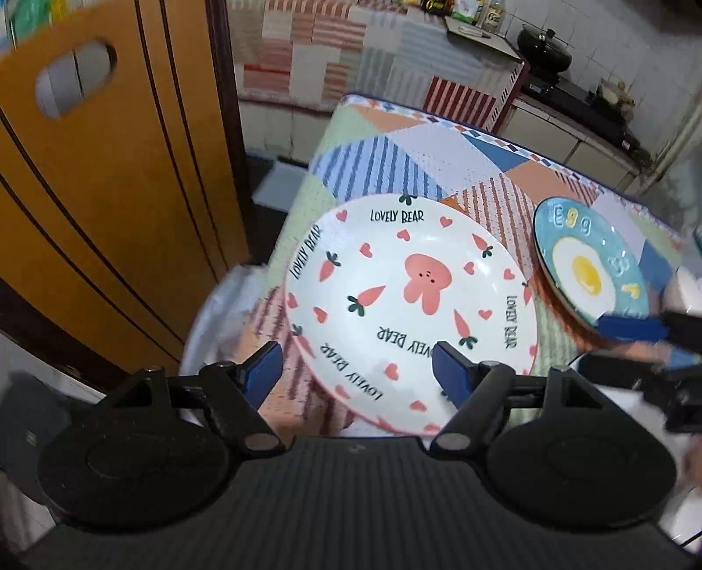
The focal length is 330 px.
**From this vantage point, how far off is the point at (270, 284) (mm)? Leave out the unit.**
251

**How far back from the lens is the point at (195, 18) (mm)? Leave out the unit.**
248

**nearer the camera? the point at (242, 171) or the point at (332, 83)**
point at (242, 171)

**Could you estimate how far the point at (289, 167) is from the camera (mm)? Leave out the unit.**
1419

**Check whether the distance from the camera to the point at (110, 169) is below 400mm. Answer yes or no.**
yes

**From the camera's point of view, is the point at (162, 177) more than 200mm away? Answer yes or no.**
yes

